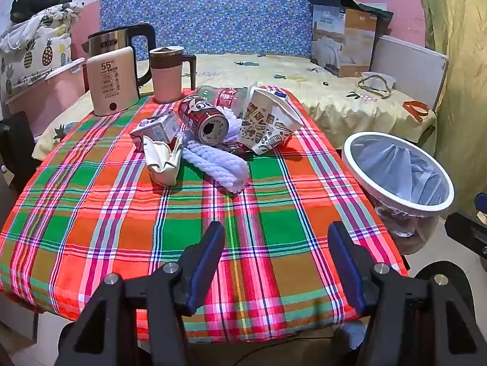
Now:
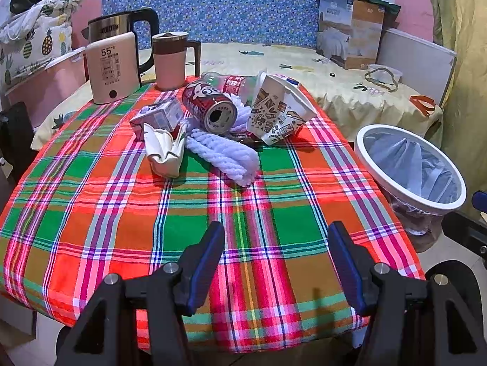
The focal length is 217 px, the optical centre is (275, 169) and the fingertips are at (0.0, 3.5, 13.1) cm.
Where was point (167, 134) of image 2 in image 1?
[165, 146]
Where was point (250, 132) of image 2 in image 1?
[241, 143]
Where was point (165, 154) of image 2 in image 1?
[163, 164]
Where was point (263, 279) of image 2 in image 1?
[250, 275]
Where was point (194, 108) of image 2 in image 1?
[189, 121]
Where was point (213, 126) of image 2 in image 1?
[206, 138]
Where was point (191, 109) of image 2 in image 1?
[186, 123]
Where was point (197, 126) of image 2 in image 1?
[192, 138]
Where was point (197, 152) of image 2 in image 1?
[192, 162]
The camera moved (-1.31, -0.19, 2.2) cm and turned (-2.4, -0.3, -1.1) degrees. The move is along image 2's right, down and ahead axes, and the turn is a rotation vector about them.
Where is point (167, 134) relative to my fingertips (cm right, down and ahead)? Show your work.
Same point in image 1: (165, 146)
Lens distortion: too large to triangulate
Depth by eye ≈ 26.2 cm
Right of the camera ≈ -14.3 cm
Down from the camera ≈ -4.7 cm
Offset = (right, down, depth) − fingertips = (-14.3, -4.7, 26.2) − (0.0, 3.5, 13.1) = (-14.3, -8.2, 13.1) cm
If I closed now, would that point be between the fingertips? no
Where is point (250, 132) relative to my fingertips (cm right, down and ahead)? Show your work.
Same point in image 1: (241, 143)
Lens distortion: small
Without the rotation = (241, 143) rotated by (2.4, 0.3, 1.1) degrees = (243, 133)
Shift in x = 243 − 250 = -7 px, too small to triangulate
Depth by eye ≈ 30.1 cm
Right of the camera = (x − centre x) × depth / focal length = (250 − 275) × 30.1 / 217 = -3.5 cm
Down from the camera = (y − centre y) × depth / focal length = (132 − 169) × 30.1 / 217 = -5.1 cm
Offset = (right, down, depth) − fingertips = (-3.5, -5.1, 30.1) − (0.0, 3.5, 13.1) = (-3.5, -8.6, 17.0) cm
If I closed now, would that point be between the fingertips? no
